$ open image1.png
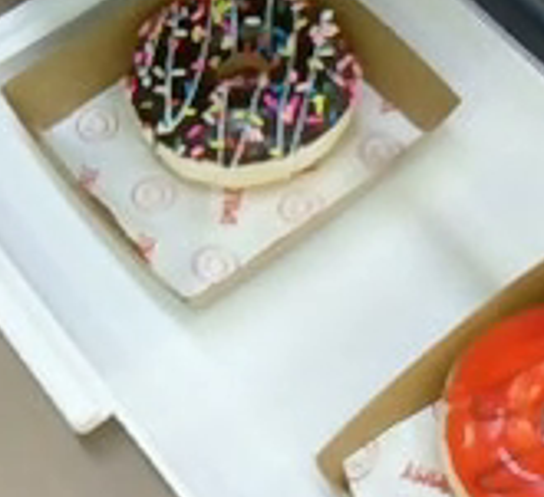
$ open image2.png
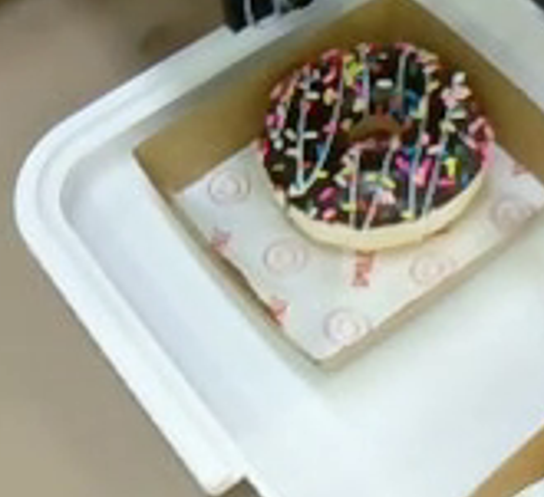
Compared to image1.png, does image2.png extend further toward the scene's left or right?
Left.
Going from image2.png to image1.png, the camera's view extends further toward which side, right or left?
Right.
